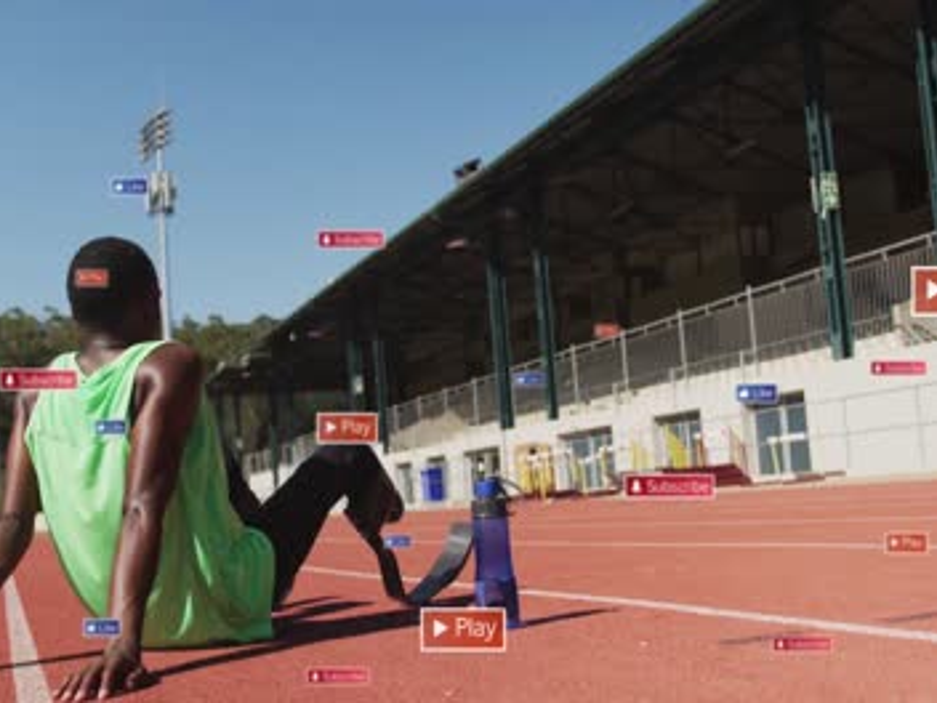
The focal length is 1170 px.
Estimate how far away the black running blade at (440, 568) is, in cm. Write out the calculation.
Edge pixels: (470, 521), (418, 605)
True size ≈ 42.2 cm
Size in pixels = √((470 - 418)² + (605 - 521)²) = 99 px
Depth = focal length · true size / size in pixels = 1170 · 42.2 / 99 = 498.7 cm
